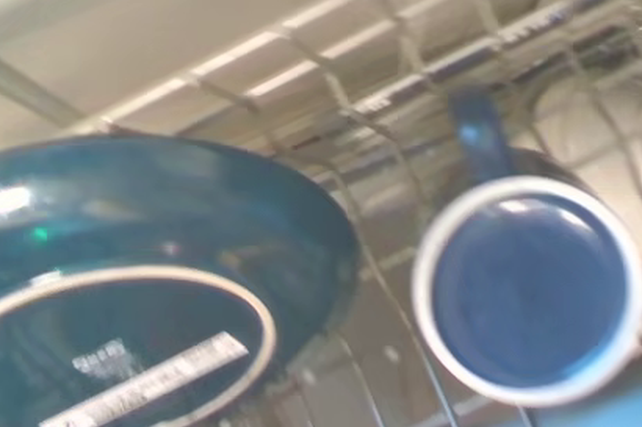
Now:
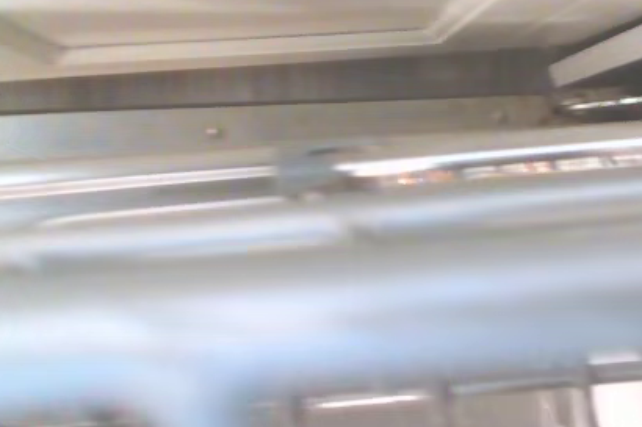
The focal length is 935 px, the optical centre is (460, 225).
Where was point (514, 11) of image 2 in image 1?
[442, 34]
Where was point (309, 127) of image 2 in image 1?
[339, 148]
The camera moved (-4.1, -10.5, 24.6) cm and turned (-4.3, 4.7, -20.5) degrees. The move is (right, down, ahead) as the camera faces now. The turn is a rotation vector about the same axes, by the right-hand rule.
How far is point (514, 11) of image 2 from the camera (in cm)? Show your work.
In image 1: (442, 34)
Lens distortion: small
Corrected for the turn = (442, 34) rotated by (4.3, -4.7, 20.5) degrees = (448, -47)
Disparity in x = 448 - 514 = -66 px
Pixels from centre = 448 - 460 = -12 px
Depth = (focal length · move right - pixels from centre · move ahead) / disparity = (935 · (-4.1) - (-12) · 24.6) / (-66) = (-3833.5 - (-295.2)) / (-66) = -3538.3 / (-66) = 53.6 cm
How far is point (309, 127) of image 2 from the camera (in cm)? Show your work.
In image 1: (339, 148)
Lens distortion: small
Corrected for the turn = (339, 148) rotated by (4.3, -4.7, 20.5) degrees = (308, 24)
Disparity in y = 24 - 127 = -103 px
Pixels from centre = 24 - 225 = -201 px
Depth = (focal length · move down - pixels from centre · move ahead) / disparity = (935 · (-10.5) - (-201) · 24.6) / (-103) = (-9817.5 - (-4944.6)) / (-103) = -4872.9 / (-103) = 47.3 cm
